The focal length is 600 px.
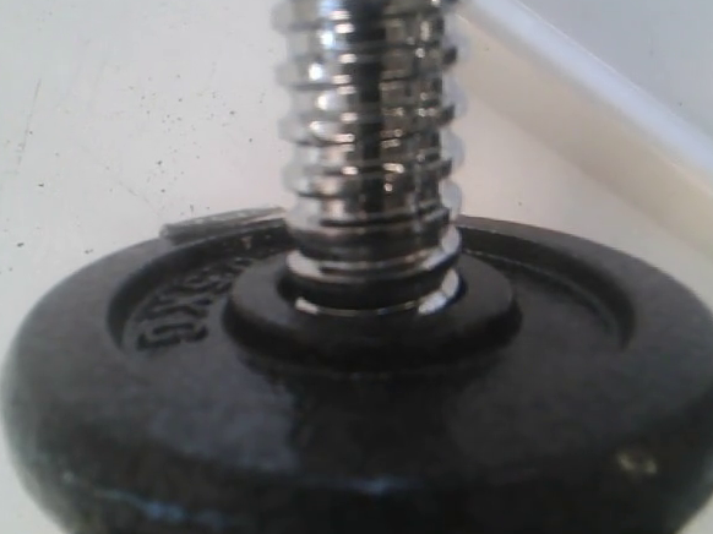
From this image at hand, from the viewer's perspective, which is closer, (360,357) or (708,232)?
(360,357)

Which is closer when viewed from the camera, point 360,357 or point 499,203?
point 360,357

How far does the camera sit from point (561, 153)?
0.637ft

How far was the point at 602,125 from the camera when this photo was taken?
0.634ft

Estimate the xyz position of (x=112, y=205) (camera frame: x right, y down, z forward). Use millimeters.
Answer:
(-71, -18, 176)

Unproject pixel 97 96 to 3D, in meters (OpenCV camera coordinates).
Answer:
(-0.074, -0.049, 0.174)

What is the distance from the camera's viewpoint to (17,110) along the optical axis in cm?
17.1

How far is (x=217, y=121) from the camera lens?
17.8 centimetres

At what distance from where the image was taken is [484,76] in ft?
0.62

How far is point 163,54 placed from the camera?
17.7cm

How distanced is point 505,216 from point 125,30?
127 mm

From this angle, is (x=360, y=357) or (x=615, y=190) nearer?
(x=360, y=357)

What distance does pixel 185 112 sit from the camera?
6.99 inches

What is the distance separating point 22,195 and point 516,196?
0.15 meters

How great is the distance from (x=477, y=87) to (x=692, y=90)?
7.0cm

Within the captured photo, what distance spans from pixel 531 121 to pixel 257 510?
16.3 centimetres

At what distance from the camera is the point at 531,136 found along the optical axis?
0.19m

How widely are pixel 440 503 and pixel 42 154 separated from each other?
0.523 ft

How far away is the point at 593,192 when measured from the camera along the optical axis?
0.20 m

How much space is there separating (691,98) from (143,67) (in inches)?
6.74

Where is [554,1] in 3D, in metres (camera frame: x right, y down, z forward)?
(0.061, -0.082, 0.186)
